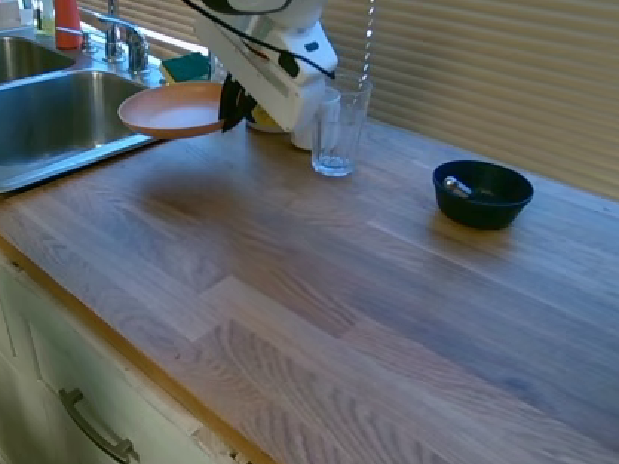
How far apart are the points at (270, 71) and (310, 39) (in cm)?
6.4
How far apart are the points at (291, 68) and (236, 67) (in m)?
0.105
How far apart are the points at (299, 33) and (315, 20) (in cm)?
2.3
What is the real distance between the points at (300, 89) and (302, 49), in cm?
4.4
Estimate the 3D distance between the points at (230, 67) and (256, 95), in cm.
5.1
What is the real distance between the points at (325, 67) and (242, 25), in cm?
10.6
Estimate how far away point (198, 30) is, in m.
0.757
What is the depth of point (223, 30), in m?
0.728
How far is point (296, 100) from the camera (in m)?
0.680
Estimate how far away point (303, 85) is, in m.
0.654
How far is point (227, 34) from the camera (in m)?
0.726
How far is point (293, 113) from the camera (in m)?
0.695
